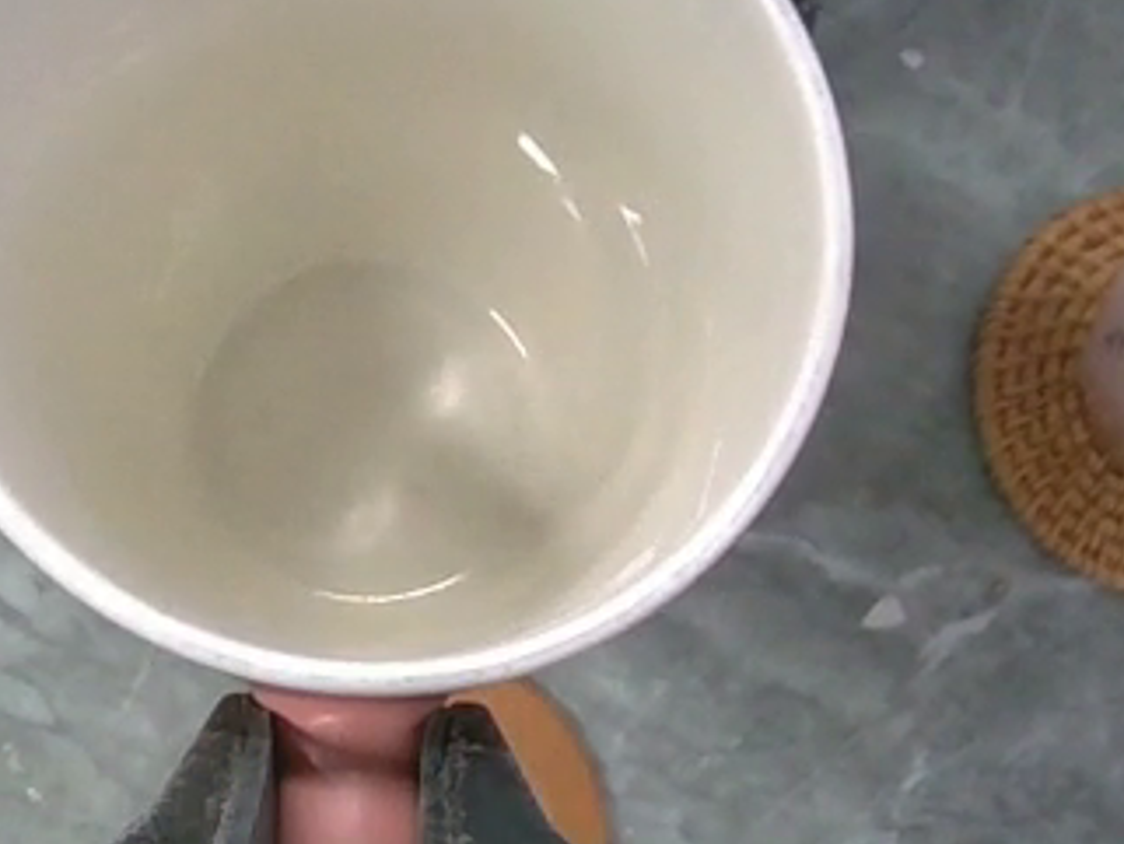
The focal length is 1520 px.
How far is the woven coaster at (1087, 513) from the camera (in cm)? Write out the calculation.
True size ~ 8.7 cm
Opposite edges: (1070, 567), (1080, 203)
Size in the image = sqrt((1080 - 1070)**2 + (567 - 203)**2) = 364 px
Depth = focal length * true size / size in the image = 1520 * 8.7 / 364 = 36.3 cm
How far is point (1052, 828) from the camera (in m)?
0.35
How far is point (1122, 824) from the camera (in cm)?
35.1
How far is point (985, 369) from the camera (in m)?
0.35
